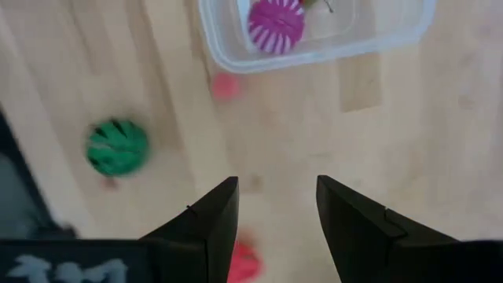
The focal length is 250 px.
To bring the watermelon ball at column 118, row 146 over to the round pink toy fruit at column 277, row 23, does the robot need to move it down or up in the image? up
Relative to the watermelon ball, tell me if the round pink toy fruit at column 277, row 23 is right or left in the image. right
